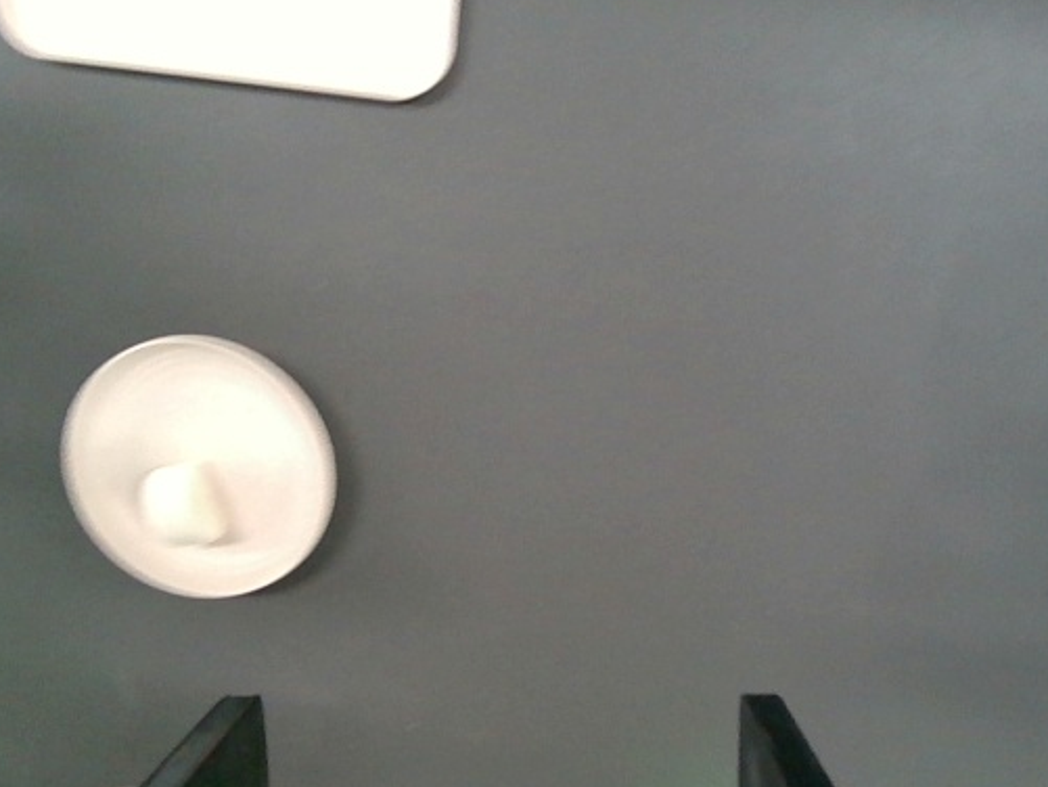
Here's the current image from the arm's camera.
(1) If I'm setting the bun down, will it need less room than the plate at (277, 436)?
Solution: Yes
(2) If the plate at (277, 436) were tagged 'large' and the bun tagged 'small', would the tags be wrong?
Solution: No
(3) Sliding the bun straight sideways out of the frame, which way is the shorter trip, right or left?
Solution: Left
